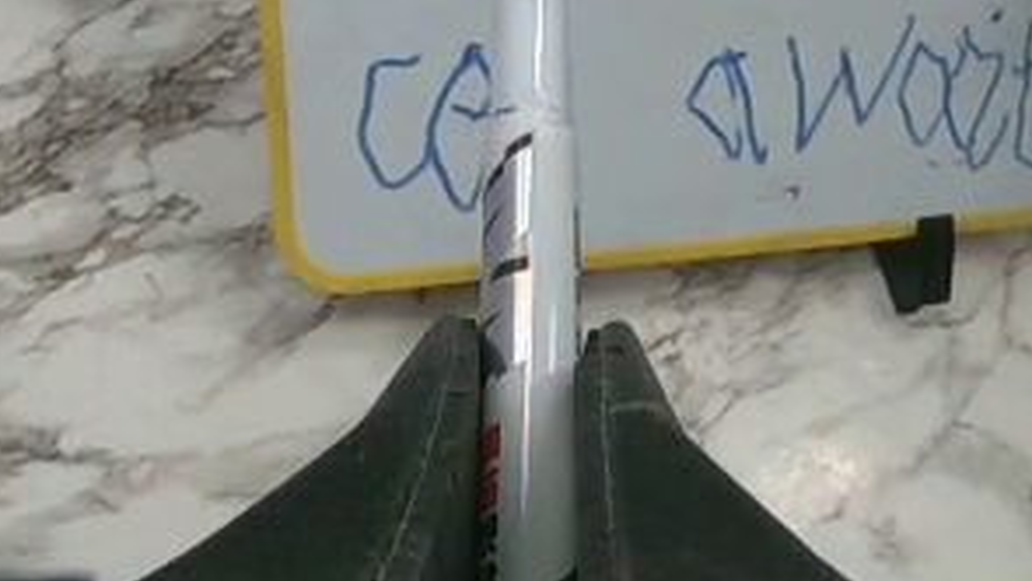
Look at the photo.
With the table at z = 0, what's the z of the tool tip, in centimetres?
26.2
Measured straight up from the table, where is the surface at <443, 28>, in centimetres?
7.8
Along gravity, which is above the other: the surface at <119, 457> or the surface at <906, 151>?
surface at <906, 151>
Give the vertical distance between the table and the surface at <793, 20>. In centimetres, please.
7.6
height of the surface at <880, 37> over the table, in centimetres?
7.1
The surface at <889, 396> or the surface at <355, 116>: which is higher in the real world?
surface at <355, 116>
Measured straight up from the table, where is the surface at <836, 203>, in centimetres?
3.4
